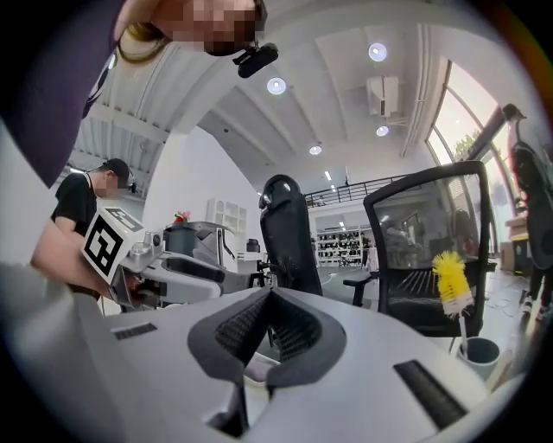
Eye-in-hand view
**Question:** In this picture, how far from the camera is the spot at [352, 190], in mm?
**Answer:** 4878

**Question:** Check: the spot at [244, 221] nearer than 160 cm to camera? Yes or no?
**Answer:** No.

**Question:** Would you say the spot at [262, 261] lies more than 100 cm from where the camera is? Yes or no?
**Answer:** Yes.

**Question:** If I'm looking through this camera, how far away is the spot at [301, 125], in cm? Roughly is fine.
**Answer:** 442

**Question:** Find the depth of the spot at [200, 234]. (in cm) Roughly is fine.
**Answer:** 109

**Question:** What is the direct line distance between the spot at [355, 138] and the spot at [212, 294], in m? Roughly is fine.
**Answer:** 6.88

